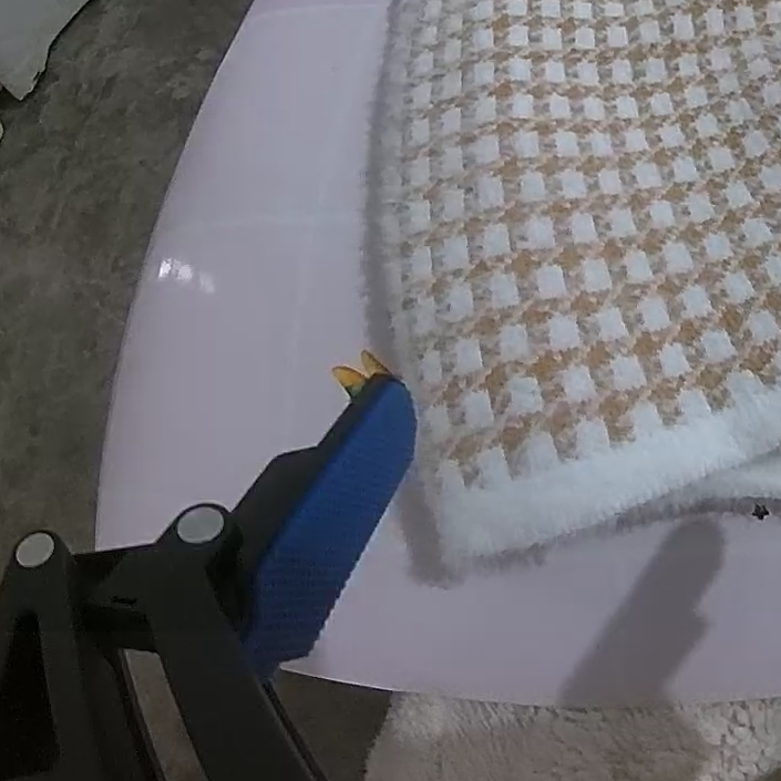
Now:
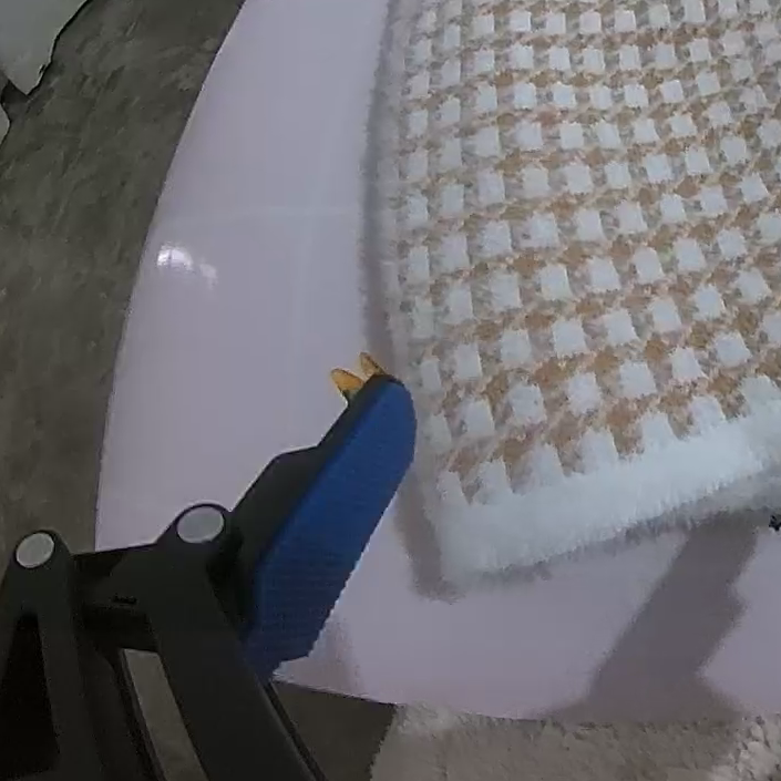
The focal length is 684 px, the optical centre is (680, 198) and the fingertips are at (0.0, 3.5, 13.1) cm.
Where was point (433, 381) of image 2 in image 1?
[434, 374]
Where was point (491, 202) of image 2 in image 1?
[490, 206]
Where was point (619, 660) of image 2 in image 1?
[608, 645]
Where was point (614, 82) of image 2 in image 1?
[606, 94]
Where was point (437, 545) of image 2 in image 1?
[435, 530]
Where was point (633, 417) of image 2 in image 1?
[624, 407]
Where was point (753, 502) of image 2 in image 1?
[737, 490]
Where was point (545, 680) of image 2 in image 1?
[537, 665]
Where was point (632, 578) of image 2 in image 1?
[621, 564]
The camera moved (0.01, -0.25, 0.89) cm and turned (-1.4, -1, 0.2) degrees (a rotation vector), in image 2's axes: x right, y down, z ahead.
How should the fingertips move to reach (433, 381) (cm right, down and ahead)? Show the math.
Same point in image 1: (434, 374)
Lens distortion: large, but it has little effect on this depth
With the camera's turn undone = (434, 374) rotated by (1.4, 1, -0.2) degrees = (449, 356)
Shift in y = 356 - 381 = -25 px
Pixels from centre = 356 - 198 = 158 px
Depth = (focal length * move down - pixels from centre * move ahead) / shift = (684 * (-0.25) - 158 * 0.89) / (-25) = (-171 - 140.62) / (-25) = -311.62 / (-25) = 12.5 cm
Right of the camera: about -4.9 cm
Down from the camera: about 3.6 cm
Offset = (right, down, depth) - fingertips = (-4.9, 3.6, 12.5) - (0.0, 3.5, 13.1) = (-4.9, 0.1, -0.6) cm
Between the fingers? maybe
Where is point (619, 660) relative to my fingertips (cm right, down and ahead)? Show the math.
Same point in image 1: (608, 645)
Lens distortion: too large to triangulate
Estimated depth: about 11.8 cm
Right of the camera: about -1.3 cm
Down from the camera: about 9.6 cm
Offset = (right, down, depth) - fingertips = (-1.3, 9.6, 11.8) - (0.0, 3.5, 13.1) = (-1.3, 6.1, -1.3) cm
Between the fingers? no
